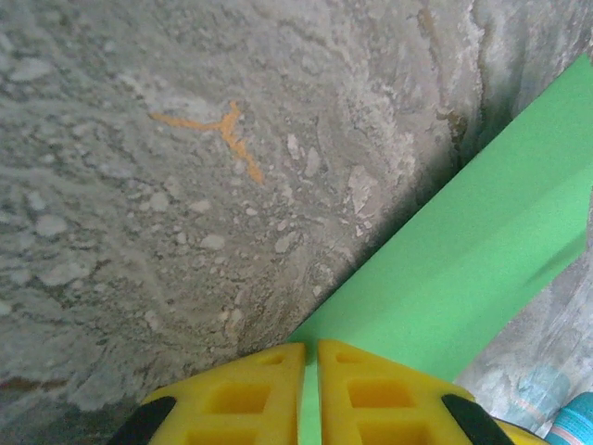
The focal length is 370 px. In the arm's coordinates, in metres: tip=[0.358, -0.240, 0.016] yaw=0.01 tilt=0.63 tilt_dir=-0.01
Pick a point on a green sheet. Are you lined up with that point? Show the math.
Green sheet: at (501, 231)
Where the gripper would land, going straight down: (303, 357)
Offset right in the picture ≈ 0.081 m
Offset up in the picture ≈ 0.013 m
Picture right, in the arm's axes = (cos(yaw), sin(yaw)) = (cos(0.01), sin(0.01)) = (1.000, 0.010)
Picture up, in the arm's axes = (-sin(yaw), cos(yaw)) = (-0.010, 1.000)
Move = offset right · picture right + offset up · picture up = 0.081 · (1.000, 0.010) + 0.013 · (-0.010, 1.000) = (0.081, 0.014) m
Goal = tip + move = (0.358, -0.240) + (0.081, 0.014) = (0.439, -0.226) m
Distance to move = √(0.081² + 0.014²) = 0.082 m
Lined up (within 0.02 m)? 0.082 ≥ 0.02, so no
